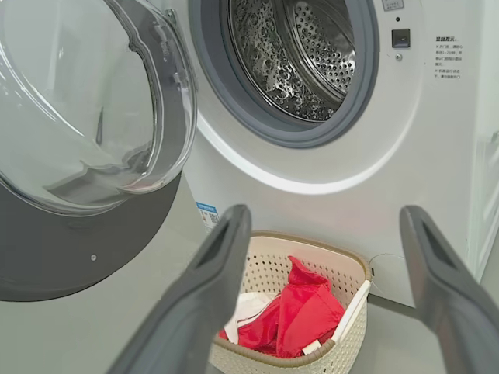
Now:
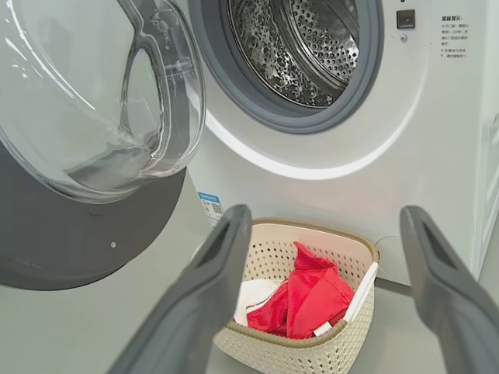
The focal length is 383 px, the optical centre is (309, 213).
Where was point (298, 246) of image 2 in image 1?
[292, 260]
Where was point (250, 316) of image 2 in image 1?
[241, 330]
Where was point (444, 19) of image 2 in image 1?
[438, 40]
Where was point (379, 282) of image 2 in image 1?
[372, 298]
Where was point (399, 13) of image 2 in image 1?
[394, 32]
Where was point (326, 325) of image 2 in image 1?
[315, 344]
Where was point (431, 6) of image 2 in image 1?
[425, 26]
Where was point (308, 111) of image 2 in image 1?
[306, 125]
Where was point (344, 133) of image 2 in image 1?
[340, 149]
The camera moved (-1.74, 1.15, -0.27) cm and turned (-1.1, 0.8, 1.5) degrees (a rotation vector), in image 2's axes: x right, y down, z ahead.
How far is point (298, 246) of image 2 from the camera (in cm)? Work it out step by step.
Same point in image 1: (292, 260)
Lens distortion: small
Corrected for the turn = (292, 260) rotated by (1.1, -0.8, -1.5) degrees = (288, 253)
Disparity in x = 288 - 298 = -10 px
Pixels from centre = 288 - 309 = -21 px
Depth = (focal length * move right - pixels from centre * move ahead) / disparity = (383 * (-1.74) - (-21) * (-0.27)) / (-10) = (-666.42 - 5.67) / (-10) = -672.09 / (-10) = 67.2 cm
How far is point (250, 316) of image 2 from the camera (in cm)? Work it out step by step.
Same point in image 1: (241, 330)
Lens distortion: small
Corrected for the turn = (241, 330) rotated by (1.1, -0.8, -1.5) degrees = (239, 324)
Disparity in x = 239 - 250 = -11 px
Pixels from centre = 239 - 309 = -70 px
Depth = (focal length * move right - pixels from centre * move ahead) / disparity = (383 * (-1.74) - (-70) * (-0.27)) / (-11) = (-666.42 - 18.9) / (-11) = -685.32 / (-11) = 62.3 cm
